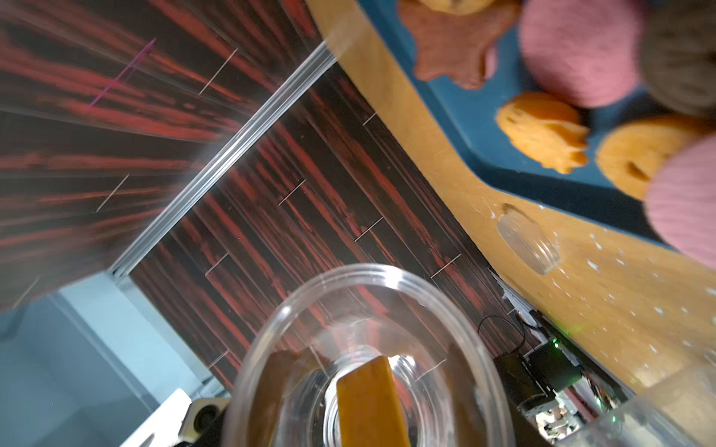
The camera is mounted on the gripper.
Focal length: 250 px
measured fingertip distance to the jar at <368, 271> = 4.1 cm
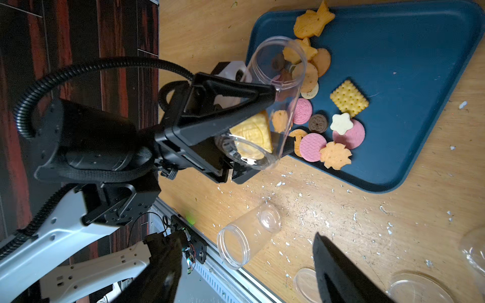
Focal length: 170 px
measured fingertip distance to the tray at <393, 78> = 26.6 cm
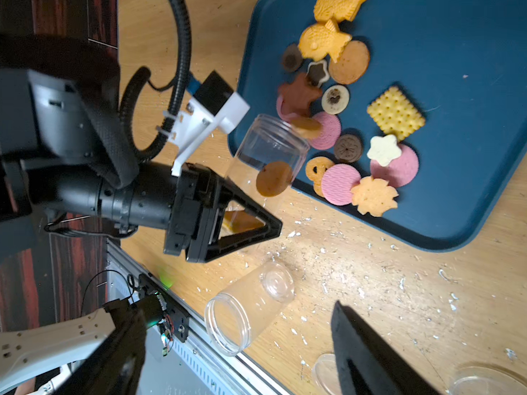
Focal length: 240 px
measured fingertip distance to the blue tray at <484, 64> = 27.5 cm
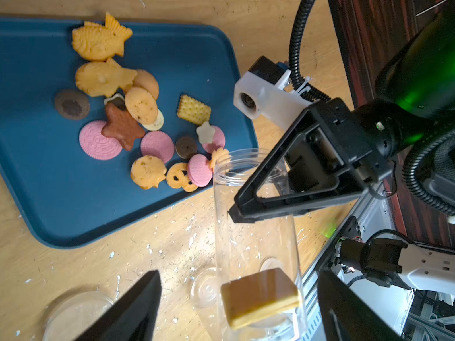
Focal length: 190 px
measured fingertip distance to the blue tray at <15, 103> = 26.7 cm
